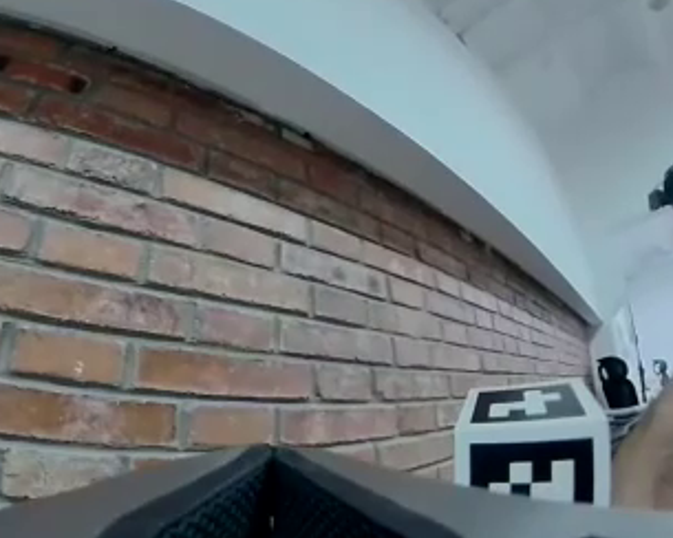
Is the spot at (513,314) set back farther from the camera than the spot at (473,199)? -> yes
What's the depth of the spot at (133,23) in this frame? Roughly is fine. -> approximately 331 mm
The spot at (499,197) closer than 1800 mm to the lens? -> yes
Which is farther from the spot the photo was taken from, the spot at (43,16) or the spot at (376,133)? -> the spot at (376,133)
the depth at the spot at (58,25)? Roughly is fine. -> approximately 299 mm
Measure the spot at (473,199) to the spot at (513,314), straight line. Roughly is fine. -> approximately 541 mm
